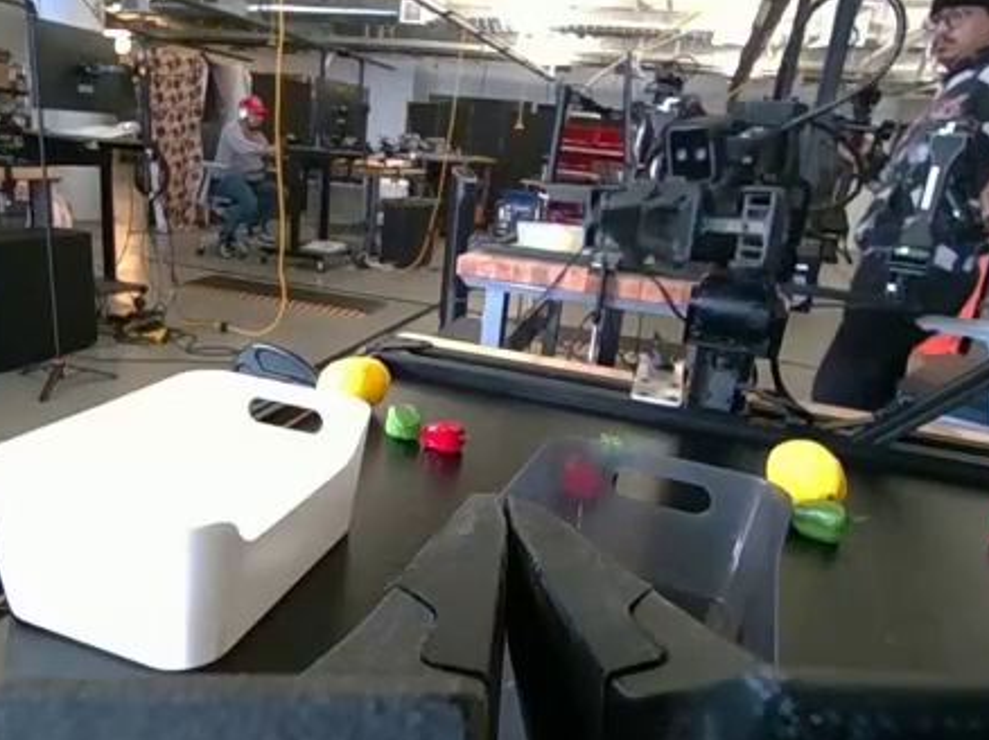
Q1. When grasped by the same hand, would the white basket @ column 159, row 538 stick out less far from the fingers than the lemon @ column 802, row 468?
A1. no

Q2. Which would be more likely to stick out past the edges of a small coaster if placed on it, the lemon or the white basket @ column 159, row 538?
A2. the white basket

